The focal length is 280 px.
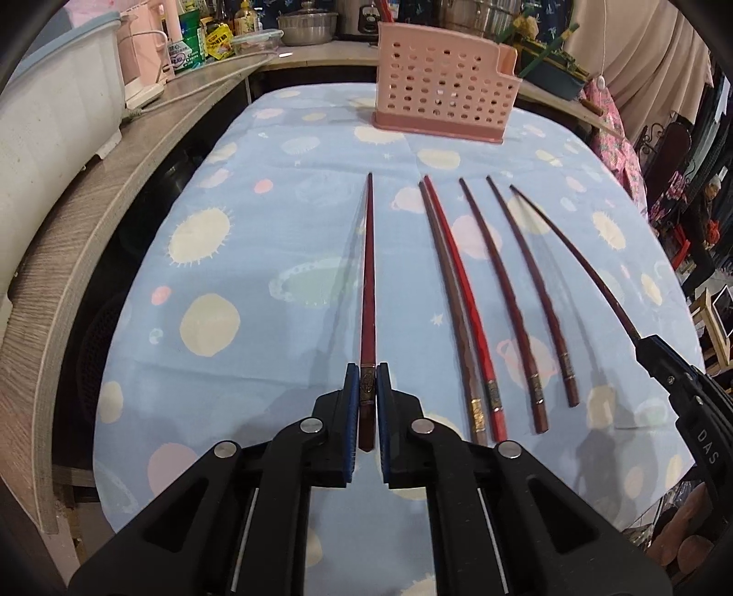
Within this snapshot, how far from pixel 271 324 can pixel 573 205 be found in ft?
1.15

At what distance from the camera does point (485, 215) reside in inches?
9.27

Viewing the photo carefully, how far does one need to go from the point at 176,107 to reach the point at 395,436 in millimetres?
441

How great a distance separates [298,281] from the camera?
19.2 cm

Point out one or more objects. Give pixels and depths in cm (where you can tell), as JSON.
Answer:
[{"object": "pink perforated utensil basket", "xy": [440, 101], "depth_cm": 27.9}, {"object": "wooden counter", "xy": [115, 197]}, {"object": "dark red chopstick", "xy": [368, 275], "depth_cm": 18.8}, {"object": "blue tablecloth", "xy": [257, 284], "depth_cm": 18.9}]

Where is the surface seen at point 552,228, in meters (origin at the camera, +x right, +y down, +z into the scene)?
(0.187, -0.070, 0.233)

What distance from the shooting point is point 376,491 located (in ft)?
0.42

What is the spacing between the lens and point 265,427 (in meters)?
0.14

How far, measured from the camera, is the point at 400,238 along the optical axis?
0.22 m

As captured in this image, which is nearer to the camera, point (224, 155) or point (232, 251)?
point (232, 251)

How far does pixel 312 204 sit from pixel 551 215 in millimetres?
247

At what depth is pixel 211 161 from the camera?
0.895ft

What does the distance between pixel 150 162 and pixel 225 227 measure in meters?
0.11

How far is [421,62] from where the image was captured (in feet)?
0.76

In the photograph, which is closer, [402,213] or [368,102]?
[402,213]

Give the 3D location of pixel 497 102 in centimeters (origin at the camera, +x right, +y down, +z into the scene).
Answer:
(16.8, -25.0, 26.9)

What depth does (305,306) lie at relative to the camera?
7.18 inches

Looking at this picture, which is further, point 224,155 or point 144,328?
point 224,155
